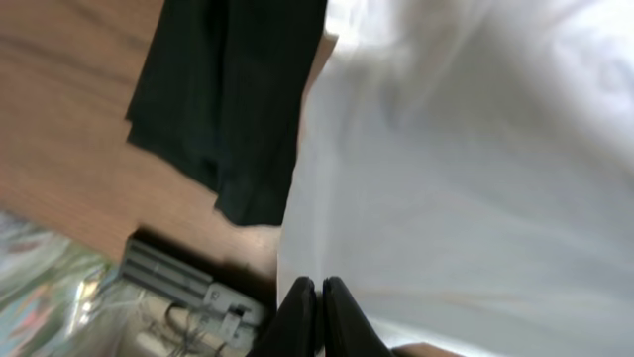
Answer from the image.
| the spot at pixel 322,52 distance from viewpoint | 28cm |
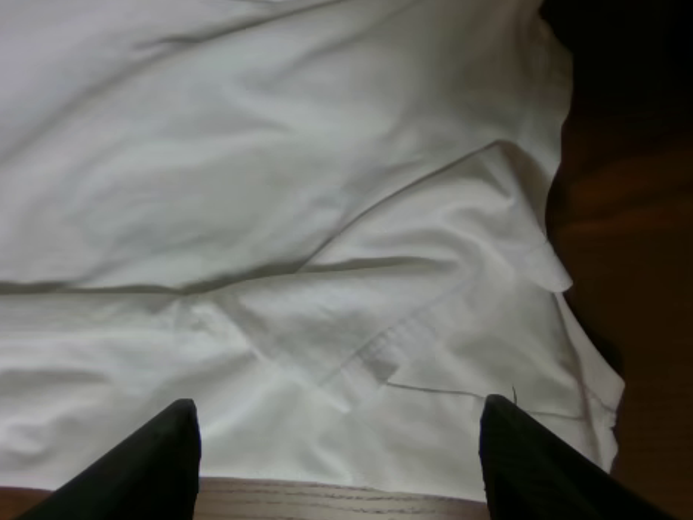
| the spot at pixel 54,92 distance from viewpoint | 26cm |
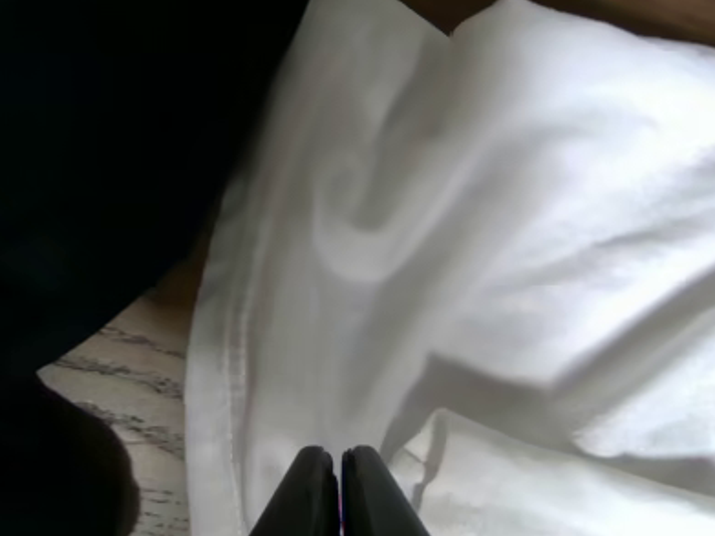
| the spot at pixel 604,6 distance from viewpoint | 17cm |
